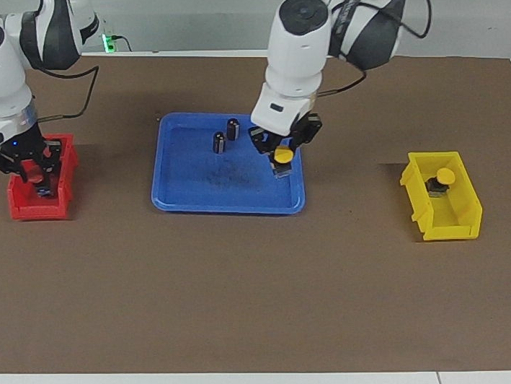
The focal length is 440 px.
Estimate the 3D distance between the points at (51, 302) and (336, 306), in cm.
54.9
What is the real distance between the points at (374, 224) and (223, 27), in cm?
125.1
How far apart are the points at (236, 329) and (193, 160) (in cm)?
38.5
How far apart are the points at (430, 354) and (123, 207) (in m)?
0.660
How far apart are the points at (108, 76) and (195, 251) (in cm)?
55.0
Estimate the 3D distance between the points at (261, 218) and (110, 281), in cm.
33.9
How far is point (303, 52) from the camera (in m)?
0.609
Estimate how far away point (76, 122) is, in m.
1.100
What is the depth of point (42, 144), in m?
0.834
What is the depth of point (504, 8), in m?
1.922
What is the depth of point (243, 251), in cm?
91.7
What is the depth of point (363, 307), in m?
0.856
